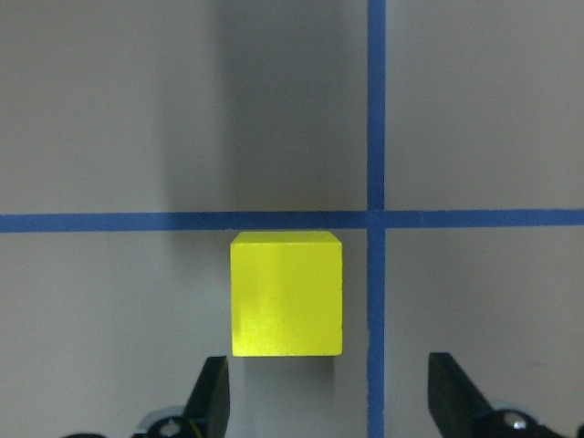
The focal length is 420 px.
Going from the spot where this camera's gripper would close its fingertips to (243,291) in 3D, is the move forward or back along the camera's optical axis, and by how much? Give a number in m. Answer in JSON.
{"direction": "forward", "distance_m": 0.027}

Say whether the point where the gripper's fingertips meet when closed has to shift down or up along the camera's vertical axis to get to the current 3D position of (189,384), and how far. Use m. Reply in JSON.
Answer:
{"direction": "down", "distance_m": 0.035}

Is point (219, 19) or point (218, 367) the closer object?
point (218, 367)

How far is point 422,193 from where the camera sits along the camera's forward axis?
0.235 meters

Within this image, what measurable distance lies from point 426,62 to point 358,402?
194 mm

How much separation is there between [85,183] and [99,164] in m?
0.013

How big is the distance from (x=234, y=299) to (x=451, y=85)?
16.3cm

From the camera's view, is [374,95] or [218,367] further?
[374,95]

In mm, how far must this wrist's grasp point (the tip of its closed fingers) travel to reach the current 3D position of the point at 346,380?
89

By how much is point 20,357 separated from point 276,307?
0.155m

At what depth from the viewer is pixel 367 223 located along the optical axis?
0.235 m

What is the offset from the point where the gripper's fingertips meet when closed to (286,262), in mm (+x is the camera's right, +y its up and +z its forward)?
(-16, 39, 27)

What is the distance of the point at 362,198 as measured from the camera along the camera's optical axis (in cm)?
23.4

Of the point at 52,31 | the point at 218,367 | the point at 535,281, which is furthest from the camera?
the point at 535,281

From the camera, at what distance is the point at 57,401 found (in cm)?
23.6

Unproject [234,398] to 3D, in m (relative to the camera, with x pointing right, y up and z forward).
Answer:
(-0.034, -0.101, 0.240)

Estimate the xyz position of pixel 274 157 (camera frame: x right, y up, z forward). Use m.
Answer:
(-0.011, 0.035, 0.231)

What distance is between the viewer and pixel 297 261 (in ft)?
0.615

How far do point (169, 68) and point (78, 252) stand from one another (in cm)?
11.1

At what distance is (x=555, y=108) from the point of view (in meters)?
0.235

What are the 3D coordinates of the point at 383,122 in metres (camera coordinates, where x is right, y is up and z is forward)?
(0.049, 0.054, 0.231)

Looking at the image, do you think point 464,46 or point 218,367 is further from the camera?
point 464,46

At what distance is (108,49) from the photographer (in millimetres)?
223

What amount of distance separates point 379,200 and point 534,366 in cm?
13.4

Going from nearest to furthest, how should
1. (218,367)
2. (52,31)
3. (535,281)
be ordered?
(218,367) → (52,31) → (535,281)

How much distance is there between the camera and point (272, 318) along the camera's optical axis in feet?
0.619

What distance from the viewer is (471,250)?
0.239 m
